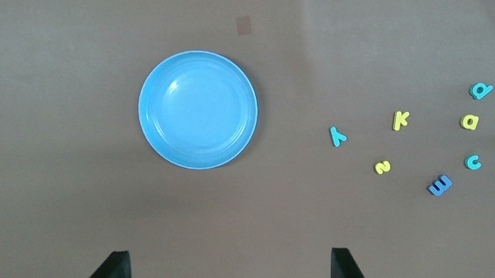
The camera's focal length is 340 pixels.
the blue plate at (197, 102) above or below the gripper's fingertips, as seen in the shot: above
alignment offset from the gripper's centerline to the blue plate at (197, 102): 0.087m left; 0.069m up
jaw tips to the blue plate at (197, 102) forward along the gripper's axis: 0.424m
